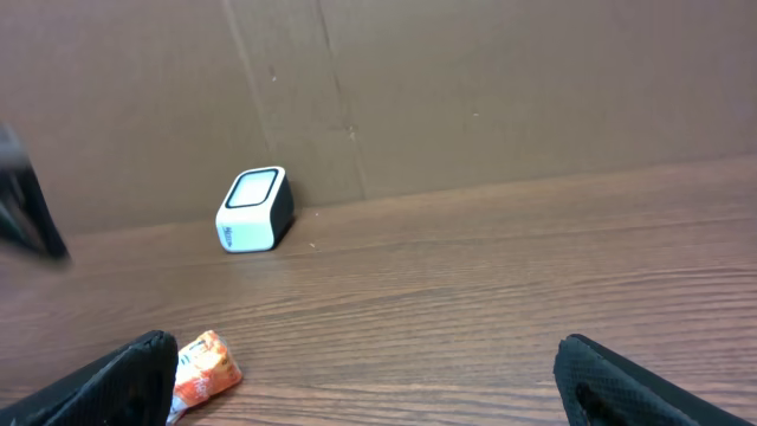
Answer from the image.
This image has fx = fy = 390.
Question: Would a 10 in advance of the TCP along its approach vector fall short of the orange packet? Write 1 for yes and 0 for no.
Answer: 0

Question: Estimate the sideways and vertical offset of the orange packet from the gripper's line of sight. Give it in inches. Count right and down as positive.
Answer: [-5.4, 7.1]

